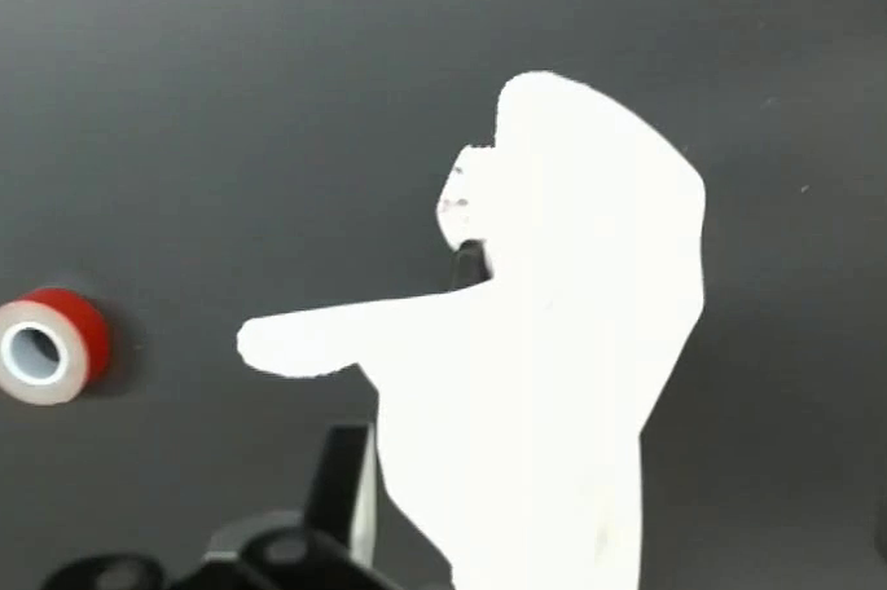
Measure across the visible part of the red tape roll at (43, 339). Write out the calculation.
Real size: about 5.1 cm
Opposite edges: (8, 303), (84, 388)
Size in the image = sqrt((84 - 8)^2 + (388 - 303)^2) = 114 px
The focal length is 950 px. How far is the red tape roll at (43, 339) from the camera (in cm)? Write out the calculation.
Depth = focal length * real size / size in the image = 950 * 5.1 / 114 = 42.5 cm
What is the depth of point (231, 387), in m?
0.466
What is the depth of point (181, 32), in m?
0.408
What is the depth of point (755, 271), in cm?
41.7
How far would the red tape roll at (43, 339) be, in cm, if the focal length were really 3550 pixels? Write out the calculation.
Depth = focal length * real size / size in the image = 3550 * 5.1 / 114 = 158.8 cm
